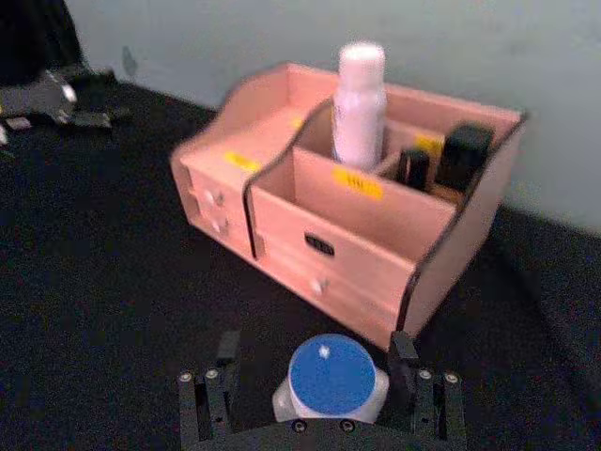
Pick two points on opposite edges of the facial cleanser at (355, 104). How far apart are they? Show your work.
Physical size ≈ 4.2 cm
Endpoints: (333, 104), (385, 106)
Size in the image = √((385 - 333)² + (106 - 104)²) = 52 px
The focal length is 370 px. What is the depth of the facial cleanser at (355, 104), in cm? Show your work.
Distance from the camera = focal length · physical size / size in the image = 370 · 4.2 / 52 = 29.9 cm
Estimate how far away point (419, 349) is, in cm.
29.6
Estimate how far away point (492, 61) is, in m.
0.379
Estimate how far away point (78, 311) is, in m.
0.344
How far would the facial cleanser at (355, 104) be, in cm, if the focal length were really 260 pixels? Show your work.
Distance from the camera = focal length · physical size / size in the image = 260 · 4.2 / 52 = 21.0 cm
